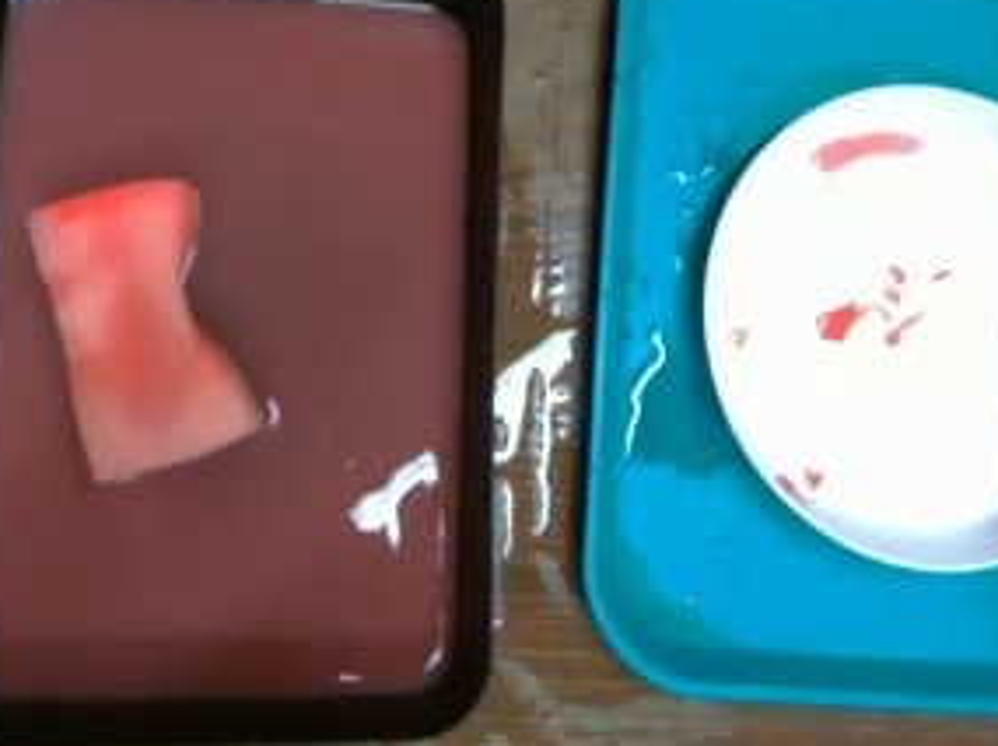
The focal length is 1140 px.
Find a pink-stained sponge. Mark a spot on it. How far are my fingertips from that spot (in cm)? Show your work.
Where the fingertips would meet: at (529, 647), depth: about 9.5 cm
Pink-stained sponge: at (141, 327), depth: about 37.4 cm
Forward = object depth - fingertip depth = 37.4 - 9.5 = 27.9 cm
Right of the fingertips: about -13.0 cm
Down from the fingertips: about -0.6 cm
Straight-line distance = sqrt(forward^2 + right^2 + down^2) = sqrt(27.9^2 + (-13.0)^2 + (-0.6)^2) = 30.8 cm
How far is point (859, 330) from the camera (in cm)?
44.9
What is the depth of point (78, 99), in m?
0.410
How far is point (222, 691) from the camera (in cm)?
38.5
